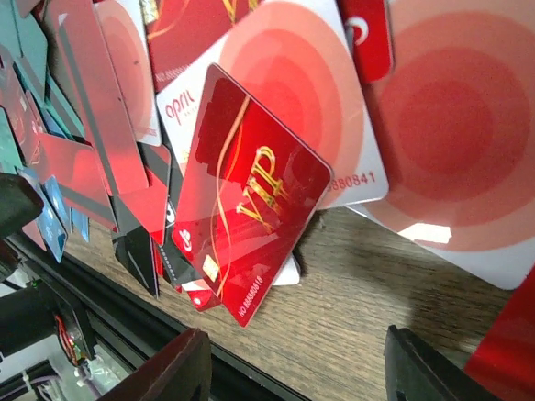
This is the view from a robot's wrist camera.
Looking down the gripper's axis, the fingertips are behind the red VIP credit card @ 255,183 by 3.4 centimetres.
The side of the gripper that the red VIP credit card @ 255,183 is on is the left.
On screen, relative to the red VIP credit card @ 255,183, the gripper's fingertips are lower.
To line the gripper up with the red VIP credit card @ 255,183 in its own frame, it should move 1.3 centimetres to the left and 3.4 centimetres up.
